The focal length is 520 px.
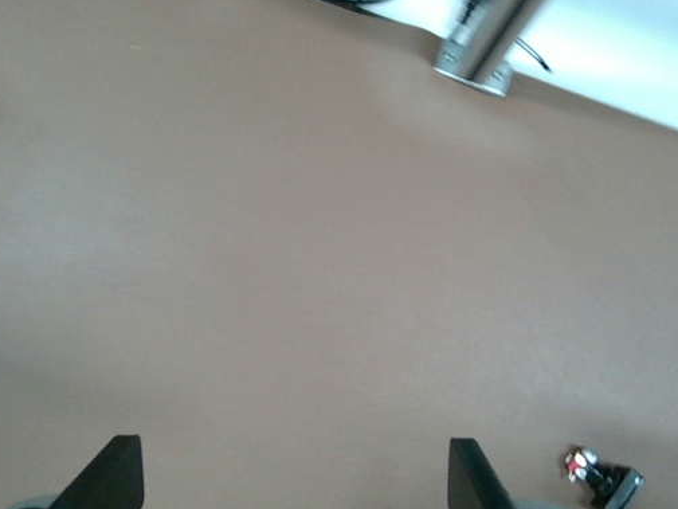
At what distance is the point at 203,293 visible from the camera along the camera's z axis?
1.722ft

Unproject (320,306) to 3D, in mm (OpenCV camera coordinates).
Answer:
(-20, 54, 533)

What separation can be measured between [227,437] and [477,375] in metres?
0.26

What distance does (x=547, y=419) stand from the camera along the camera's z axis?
53.4cm

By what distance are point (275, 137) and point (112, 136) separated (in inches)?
6.77

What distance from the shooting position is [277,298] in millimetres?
530

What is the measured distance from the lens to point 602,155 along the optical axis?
1.935 ft

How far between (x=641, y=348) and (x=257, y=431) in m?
0.41

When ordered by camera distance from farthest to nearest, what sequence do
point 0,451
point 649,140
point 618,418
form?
1. point 649,140
2. point 618,418
3. point 0,451

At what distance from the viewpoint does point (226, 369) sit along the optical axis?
0.51 metres

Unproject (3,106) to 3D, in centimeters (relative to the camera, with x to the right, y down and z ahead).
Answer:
(-35.3, -15.5, 53.9)

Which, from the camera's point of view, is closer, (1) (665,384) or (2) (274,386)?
(2) (274,386)

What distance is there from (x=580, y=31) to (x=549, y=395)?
41.7 centimetres

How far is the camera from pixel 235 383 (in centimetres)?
51.2

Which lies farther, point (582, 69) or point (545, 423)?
point (582, 69)

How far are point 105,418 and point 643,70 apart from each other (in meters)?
0.70

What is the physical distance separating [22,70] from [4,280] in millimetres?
225

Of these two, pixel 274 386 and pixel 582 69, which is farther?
pixel 582 69

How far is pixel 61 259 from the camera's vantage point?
0.52m

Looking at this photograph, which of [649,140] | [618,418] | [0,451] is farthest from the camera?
[649,140]

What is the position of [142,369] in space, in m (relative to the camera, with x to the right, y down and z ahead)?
(-0.194, 0.114, 0.506)

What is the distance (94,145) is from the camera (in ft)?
1.77

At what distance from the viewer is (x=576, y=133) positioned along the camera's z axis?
59.2 cm
